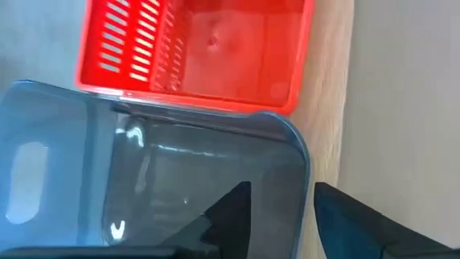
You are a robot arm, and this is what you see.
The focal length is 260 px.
In gripper terms, how much left/right and up/down until the tool tip points at the grey basket @ x=161, y=201, in cm? Answer: Left 10.8 cm, then down 8.3 cm.
Forward gap along the tool axis between gripper tips and the grey basket @ x=161, y=201, in cm? Answer: 12.7 cm.
